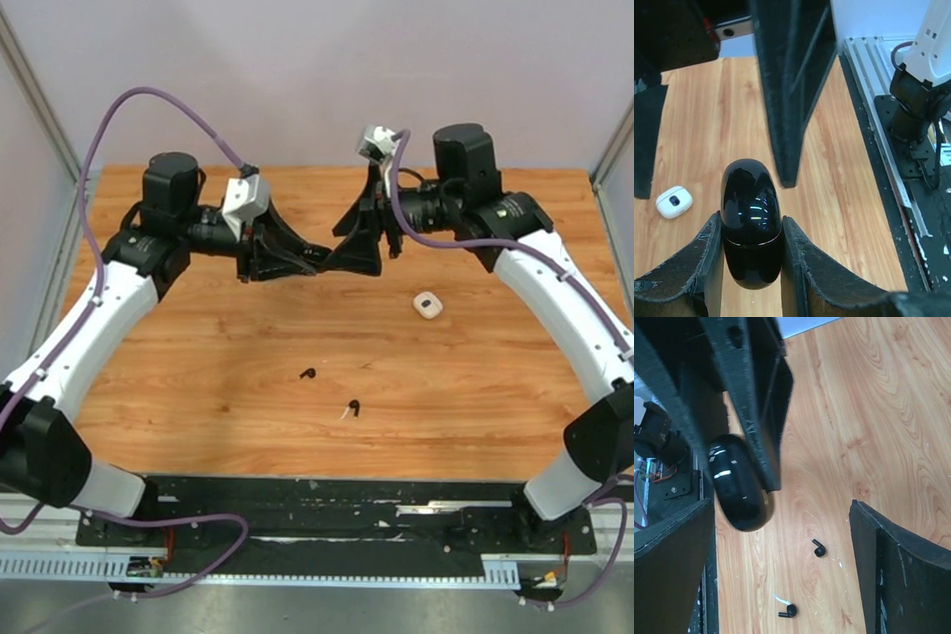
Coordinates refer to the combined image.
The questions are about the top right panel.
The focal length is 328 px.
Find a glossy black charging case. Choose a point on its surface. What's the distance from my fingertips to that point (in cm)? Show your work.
Where the fingertips would meet: at (753, 223), depth ≈ 14.9 cm
Glossy black charging case: at (751, 193), depth ≈ 12.4 cm
Forward = object depth - fingertip depth = 12.4 - 14.9 = -2.5 cm
Right of the fingertips ≈ -0.1 cm
Down from the fingertips ≈ -1.4 cm
Distance = sqrt(forward^2 + right^2 + down^2) = sqrt((-2.5)^2 + (-0.1)^2 + (-1.4)^2) = 2.9 cm
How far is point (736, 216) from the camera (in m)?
0.119
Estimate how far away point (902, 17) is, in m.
0.741
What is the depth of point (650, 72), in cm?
17.9
